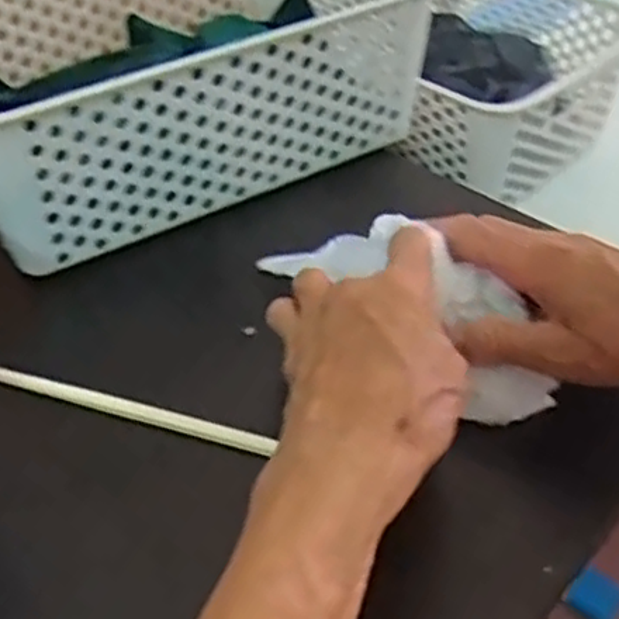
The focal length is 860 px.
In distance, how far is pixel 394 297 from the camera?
1.099ft

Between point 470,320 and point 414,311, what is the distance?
6.9 cm

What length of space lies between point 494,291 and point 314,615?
0.193 m

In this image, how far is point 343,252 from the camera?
0.446 metres

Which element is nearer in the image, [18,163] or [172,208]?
[18,163]

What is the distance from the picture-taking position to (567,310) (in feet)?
1.200

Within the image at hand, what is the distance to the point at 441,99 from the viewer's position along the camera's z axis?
61.5 cm

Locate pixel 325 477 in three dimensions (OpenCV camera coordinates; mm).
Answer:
(5, 56, 290)

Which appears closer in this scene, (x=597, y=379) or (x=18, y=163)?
(x=597, y=379)

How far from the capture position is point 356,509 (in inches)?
11.04

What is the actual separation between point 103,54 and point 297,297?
320 millimetres

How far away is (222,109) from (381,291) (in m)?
0.182

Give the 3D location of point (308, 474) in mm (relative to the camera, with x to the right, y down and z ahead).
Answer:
(0, 55, 292)

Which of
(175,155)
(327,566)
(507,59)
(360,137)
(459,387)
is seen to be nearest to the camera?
(327,566)

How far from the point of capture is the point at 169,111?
44.8 centimetres

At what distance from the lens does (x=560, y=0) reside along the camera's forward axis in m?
0.735

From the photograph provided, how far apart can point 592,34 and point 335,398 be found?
21.64 inches

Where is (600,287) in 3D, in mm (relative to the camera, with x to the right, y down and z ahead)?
(121, -9, 360)

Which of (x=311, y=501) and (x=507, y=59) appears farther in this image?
(x=507, y=59)

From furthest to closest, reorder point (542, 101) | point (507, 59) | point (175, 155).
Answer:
point (507, 59) > point (542, 101) > point (175, 155)

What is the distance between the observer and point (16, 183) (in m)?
0.429

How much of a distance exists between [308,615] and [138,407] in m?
0.178

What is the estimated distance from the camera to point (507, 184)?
65.1 cm
